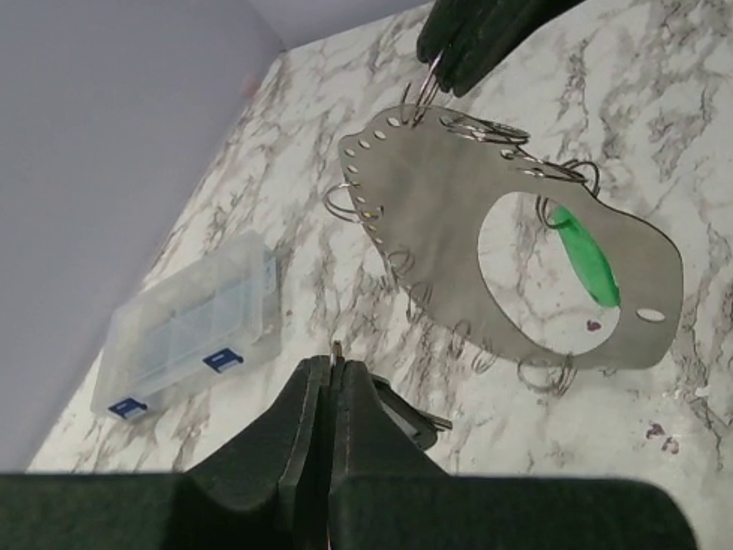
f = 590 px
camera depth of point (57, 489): 3 cm.
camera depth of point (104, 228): 72 cm.
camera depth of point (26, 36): 65 cm.
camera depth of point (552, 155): 48 cm.
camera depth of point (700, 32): 47 cm.
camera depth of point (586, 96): 50 cm.
